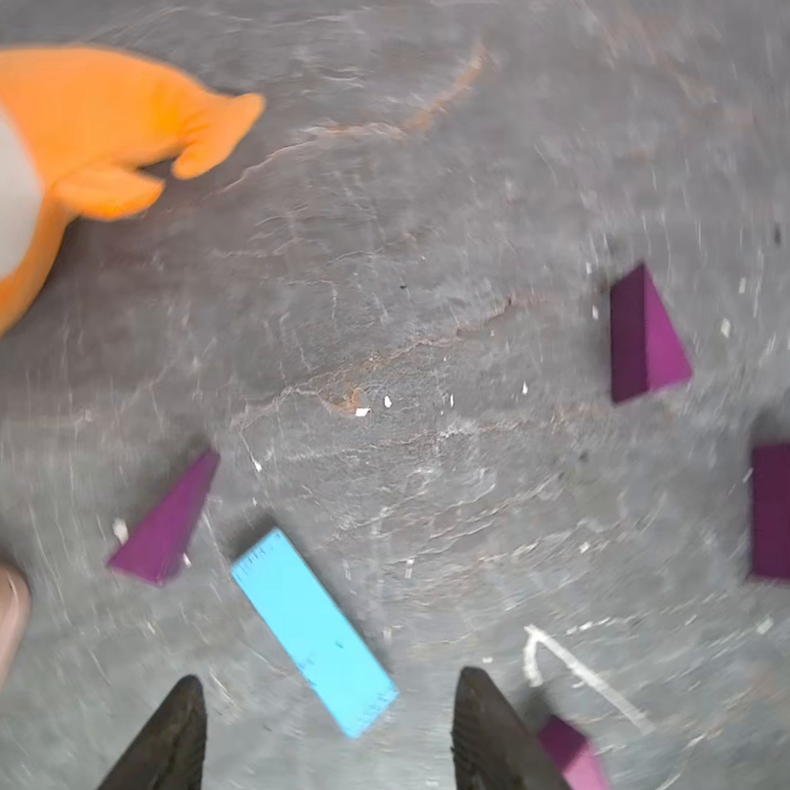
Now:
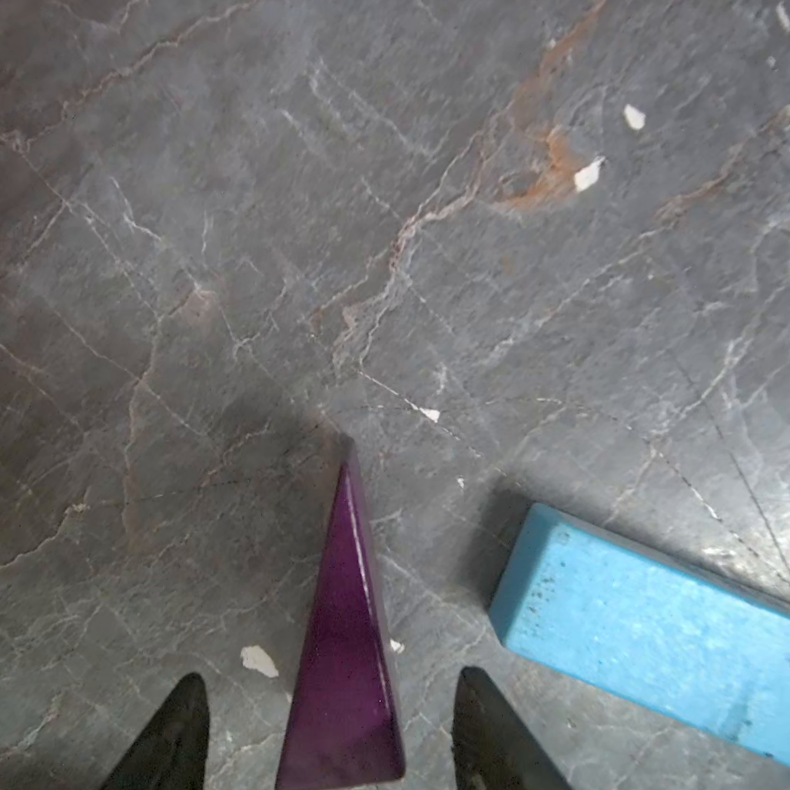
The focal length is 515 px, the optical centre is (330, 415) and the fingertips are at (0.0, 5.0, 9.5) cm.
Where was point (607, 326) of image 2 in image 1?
[342, 472]
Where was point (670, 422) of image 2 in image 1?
[349, 526]
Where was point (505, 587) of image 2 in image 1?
[246, 554]
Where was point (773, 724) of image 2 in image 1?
[320, 668]
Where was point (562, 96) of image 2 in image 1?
[365, 378]
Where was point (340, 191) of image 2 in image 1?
[269, 360]
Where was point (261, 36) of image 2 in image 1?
[272, 292]
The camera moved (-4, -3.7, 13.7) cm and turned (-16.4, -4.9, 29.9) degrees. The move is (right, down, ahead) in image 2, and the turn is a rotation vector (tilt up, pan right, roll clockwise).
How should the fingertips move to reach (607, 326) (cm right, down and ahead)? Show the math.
In image 1: (342, 472)
Lens distortion: small
Without the rotation = (342, 472) rotated by (16.4, 4.9, -29.9) degrees = (374, 304)
Disparity in x = 374 - 607 = -233 px
Pixels from centre = 374 - 330 = 44 px
Depth = (focal length * move right - pixels from centre * move ahead) / disparity = (515 * (-4) - 44 * 13.7) / (-233) = (-2060 - 602.8) / (-233) = -2662.8 / (-233) = 11.4 cm
Right of the camera: about 6.1 cm
Down from the camera: about -1.8 cm
Offset = (right, down, depth) - fingertips = (6.1, -1.8, 11.4) - (0.0, 5.0, 9.5) = (6.1, -6.8, 1.9) cm
If I closed now, would that point be between the fingertips? no
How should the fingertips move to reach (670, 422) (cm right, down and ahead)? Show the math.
In image 1: (349, 526)
Lens distortion: small
Without the rotation = (349, 526) rotated by (16.4, 4.9, -29.9) degrees = (406, 348)
Disparity in x = 406 - 670 = -264 px
Pixels from centre = 406 - 330 = 76 px
Depth = (focal length * move right - pixels from centre * move ahead) / disparity = (515 * (-4) - 76 * 13.7) / (-264) = (-2060 - 1041.2) / (-264) = -3101.2 / (-264) = 11.7 cm
Right of the camera = (x - centre x) * depth / focal length = (670 - 330) * 11.7 / 515 = 7.7 cm
Down from the camera = (y - centre y) * depth / focal length = (422 - 415) * 11.7 / 515 = 0.2 cm
Offset = (right, down, depth) - fingertips = (7.7, 0.2, 11.7) - (0.0, 5.0, 9.5) = (7.7, -4.8, 2.2) cm
If I closed now, would that point be between the fingertips? no
